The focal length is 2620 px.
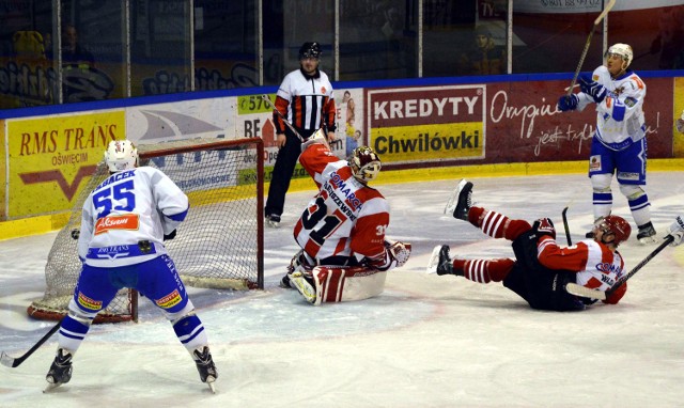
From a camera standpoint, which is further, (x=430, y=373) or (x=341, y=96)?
(x=341, y=96)

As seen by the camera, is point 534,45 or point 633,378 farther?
point 534,45

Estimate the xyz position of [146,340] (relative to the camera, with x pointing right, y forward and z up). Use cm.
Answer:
(-112, 1506, -78)

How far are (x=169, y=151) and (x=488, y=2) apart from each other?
44.5 ft

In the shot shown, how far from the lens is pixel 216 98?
2494 cm

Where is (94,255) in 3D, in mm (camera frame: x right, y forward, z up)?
(-1193, 12620, -250)

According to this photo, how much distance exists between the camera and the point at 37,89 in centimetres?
2293

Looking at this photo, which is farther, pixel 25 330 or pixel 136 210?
pixel 25 330

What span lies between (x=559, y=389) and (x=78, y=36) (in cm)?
1139

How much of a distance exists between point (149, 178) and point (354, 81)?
1432 centimetres

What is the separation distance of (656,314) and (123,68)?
9005 millimetres

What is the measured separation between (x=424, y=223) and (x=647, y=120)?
692 centimetres

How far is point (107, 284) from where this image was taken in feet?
41.7

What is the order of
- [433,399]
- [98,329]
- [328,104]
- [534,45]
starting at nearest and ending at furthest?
[433,399] → [98,329] → [328,104] → [534,45]

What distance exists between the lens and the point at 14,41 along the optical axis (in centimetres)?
2283

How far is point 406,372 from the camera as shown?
13.7 metres

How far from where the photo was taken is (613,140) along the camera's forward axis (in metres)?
20.8

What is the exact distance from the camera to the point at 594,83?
20.4 metres

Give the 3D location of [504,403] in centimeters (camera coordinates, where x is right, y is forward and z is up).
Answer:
(79, 1263, -96)

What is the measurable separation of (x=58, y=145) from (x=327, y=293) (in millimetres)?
5812

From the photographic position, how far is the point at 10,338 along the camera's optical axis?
603 inches

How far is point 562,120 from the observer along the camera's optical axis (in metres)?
28.8

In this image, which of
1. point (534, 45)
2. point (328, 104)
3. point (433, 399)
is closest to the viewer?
point (433, 399)
